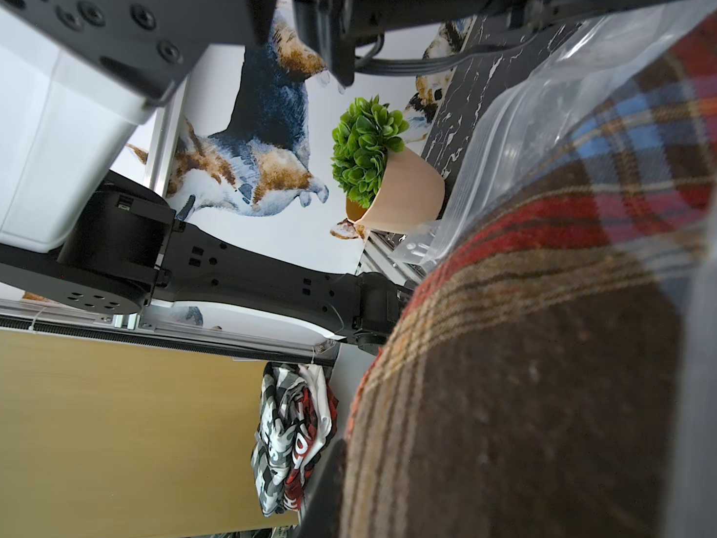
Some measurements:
The distance from the camera to the surface at column 133, row 367 is 0.779 m.
Taking depth into account, the surface at column 379, row 291 and the surface at column 133, row 367 are 0.689 m apart.
The surface at column 379, row 291 appears at a camera distance of 0.385 m.
The distance from the camera to the surface at column 133, row 398 comes out to 0.805 m.
